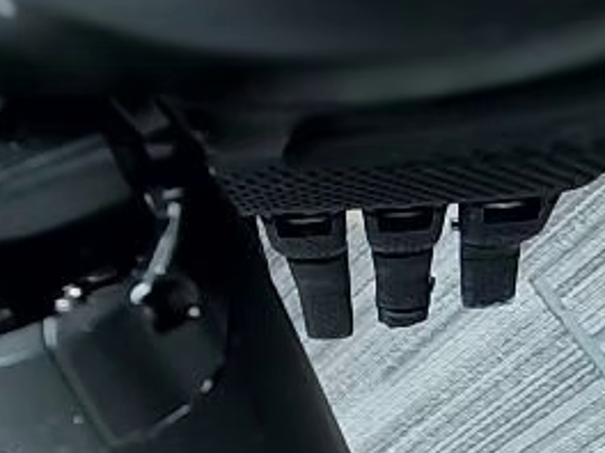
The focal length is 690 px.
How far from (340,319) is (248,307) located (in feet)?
0.348

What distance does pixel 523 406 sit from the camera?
0.585 m

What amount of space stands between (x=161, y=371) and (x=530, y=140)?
41 millimetres

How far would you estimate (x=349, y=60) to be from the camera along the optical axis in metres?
0.056

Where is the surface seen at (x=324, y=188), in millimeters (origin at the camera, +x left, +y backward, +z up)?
(-2, -79, 4)

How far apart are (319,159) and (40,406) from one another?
0.035 metres

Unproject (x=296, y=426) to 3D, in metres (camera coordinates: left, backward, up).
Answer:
(0.001, -0.071, -0.021)

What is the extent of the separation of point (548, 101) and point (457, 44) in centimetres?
1.1

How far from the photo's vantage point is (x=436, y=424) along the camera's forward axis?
629 millimetres

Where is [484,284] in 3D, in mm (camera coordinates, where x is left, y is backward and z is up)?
(-41, -156, -13)

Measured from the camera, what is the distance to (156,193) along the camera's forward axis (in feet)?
0.207

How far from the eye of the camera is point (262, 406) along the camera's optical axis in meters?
0.067

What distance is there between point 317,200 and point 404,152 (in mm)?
15

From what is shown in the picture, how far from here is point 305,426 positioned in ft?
0.236

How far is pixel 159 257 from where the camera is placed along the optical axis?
61 mm

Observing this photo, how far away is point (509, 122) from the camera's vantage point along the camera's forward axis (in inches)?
2.52

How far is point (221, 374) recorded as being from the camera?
64 millimetres

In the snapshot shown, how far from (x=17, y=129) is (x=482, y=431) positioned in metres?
0.601
